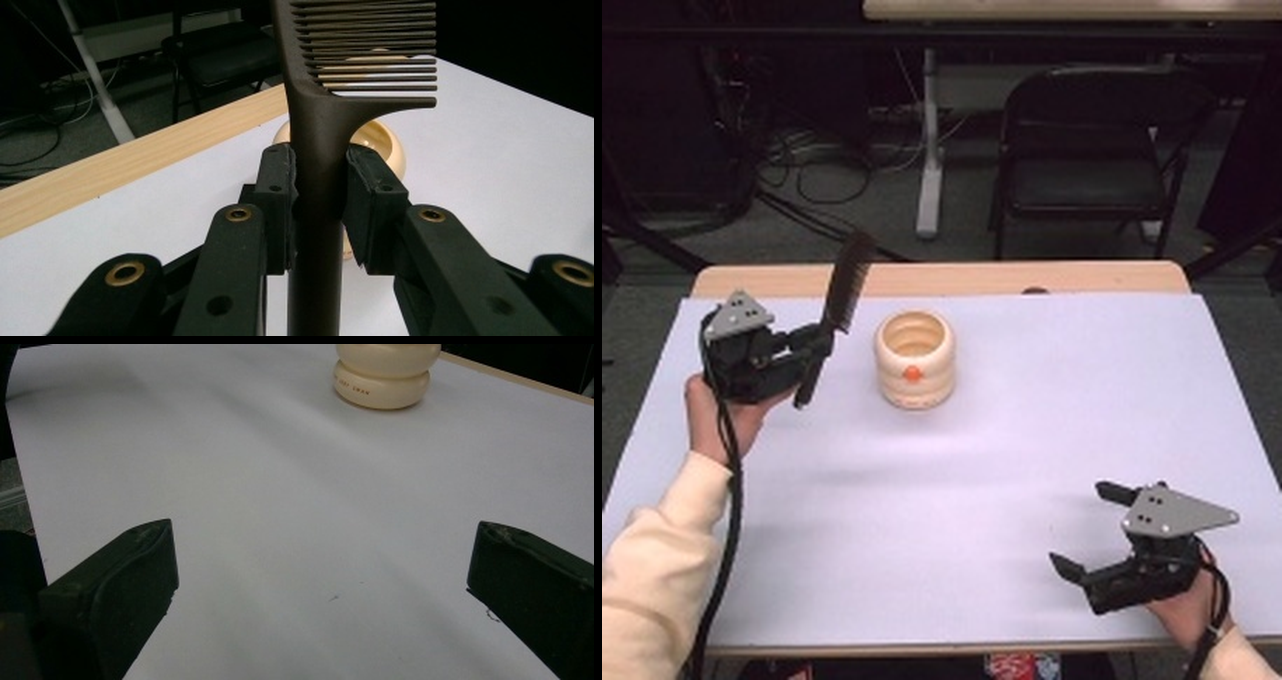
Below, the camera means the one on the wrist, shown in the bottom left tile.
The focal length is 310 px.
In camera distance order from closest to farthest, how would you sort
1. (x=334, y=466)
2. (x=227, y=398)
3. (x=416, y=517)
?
(x=416, y=517), (x=334, y=466), (x=227, y=398)

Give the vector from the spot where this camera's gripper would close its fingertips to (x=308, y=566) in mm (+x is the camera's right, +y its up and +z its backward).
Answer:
(-2, -25, -66)

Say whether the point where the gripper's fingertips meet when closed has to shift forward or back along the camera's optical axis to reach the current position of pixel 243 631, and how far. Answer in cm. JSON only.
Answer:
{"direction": "forward", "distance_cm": 3.7}

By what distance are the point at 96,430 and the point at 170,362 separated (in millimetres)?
170

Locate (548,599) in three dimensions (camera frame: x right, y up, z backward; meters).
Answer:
(0.055, -0.019, -0.066)

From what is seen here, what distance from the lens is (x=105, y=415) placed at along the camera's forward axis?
0.300 metres

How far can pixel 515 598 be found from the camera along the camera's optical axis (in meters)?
0.075

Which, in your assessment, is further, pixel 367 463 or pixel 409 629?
pixel 367 463

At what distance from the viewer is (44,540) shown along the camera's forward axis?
0.187 metres

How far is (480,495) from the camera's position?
22.3 centimetres

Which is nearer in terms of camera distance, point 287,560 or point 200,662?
point 200,662

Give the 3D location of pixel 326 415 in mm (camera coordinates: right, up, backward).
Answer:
(31, 98, -307)

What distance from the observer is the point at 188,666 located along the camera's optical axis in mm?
138

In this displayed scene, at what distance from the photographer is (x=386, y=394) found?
0.971 feet

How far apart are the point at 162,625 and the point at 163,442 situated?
0.565 feet

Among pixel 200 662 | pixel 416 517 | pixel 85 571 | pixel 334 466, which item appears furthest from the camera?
pixel 334 466

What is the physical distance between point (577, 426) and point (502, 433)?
8.0cm

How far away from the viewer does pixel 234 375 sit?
0.373m

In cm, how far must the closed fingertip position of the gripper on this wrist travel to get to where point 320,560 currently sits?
7.2

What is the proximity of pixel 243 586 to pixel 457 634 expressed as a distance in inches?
4.42

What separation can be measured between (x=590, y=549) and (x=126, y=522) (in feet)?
0.969

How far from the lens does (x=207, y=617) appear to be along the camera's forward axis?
0.155m

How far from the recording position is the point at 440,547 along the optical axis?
0.188 metres

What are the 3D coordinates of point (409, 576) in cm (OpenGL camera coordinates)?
(6.5, -3.7, -17.4)

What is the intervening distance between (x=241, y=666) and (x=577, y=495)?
0.262 meters

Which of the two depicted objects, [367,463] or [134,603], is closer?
[134,603]

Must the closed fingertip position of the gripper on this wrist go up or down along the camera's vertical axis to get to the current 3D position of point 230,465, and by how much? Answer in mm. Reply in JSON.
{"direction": "up", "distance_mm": 44}
